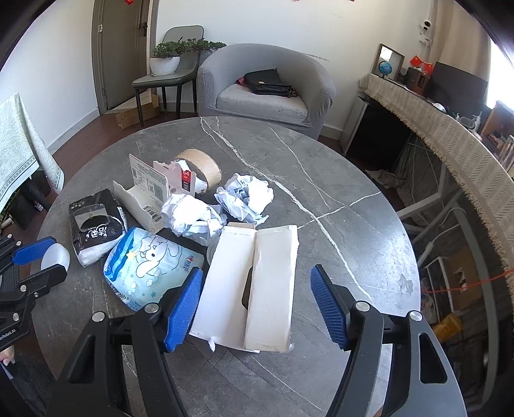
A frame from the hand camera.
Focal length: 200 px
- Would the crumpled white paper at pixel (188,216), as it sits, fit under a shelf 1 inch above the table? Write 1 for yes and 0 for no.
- 0
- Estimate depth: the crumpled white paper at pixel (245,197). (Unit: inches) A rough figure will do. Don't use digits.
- seven inches
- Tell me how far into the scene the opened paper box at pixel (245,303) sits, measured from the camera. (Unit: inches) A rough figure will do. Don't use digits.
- four inches
